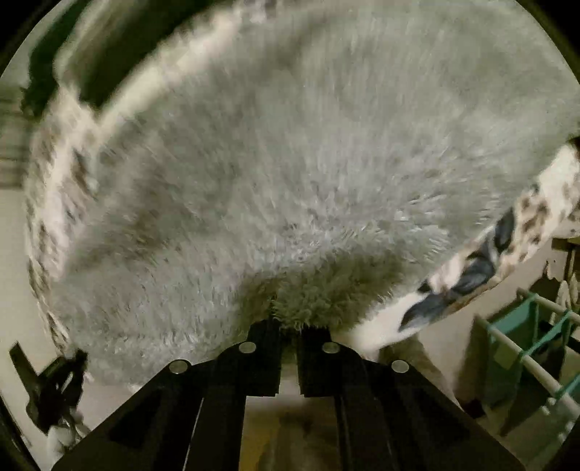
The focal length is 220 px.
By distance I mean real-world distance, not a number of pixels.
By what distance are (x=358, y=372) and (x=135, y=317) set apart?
0.136m

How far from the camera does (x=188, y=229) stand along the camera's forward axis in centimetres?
9.9

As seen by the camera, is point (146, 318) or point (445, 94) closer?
point (445, 94)

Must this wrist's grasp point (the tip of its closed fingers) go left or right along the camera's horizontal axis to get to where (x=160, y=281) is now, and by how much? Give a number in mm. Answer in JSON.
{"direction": "left", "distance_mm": 71}

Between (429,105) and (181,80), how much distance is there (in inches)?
4.66

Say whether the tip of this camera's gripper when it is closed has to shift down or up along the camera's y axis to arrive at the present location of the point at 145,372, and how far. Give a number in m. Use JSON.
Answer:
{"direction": "down", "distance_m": 0.062}

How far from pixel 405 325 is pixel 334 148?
0.082 metres

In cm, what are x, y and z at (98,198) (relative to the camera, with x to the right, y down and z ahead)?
(-12.4, -3.1, 10.5)

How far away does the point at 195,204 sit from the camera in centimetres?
9.5

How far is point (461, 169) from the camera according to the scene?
72 mm

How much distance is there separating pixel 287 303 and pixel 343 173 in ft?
0.190

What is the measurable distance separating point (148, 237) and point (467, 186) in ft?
0.530

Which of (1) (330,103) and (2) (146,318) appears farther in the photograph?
(2) (146,318)

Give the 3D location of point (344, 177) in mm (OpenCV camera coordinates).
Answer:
(22, -26, 82)

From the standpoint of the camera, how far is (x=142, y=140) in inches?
3.54

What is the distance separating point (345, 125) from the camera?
0.253 feet

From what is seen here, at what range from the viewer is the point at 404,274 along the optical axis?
0.084 m

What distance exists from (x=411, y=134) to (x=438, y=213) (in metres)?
0.036

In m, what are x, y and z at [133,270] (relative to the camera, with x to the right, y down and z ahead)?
(-0.093, 0.016, 0.111)

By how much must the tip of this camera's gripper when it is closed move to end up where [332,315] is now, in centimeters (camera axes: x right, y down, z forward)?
(1.8, -0.7, -4.0)

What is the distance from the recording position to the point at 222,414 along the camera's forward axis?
43 millimetres

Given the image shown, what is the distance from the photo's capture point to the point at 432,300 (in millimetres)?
85

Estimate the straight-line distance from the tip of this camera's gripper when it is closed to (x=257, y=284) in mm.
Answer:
39

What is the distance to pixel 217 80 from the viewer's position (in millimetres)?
79
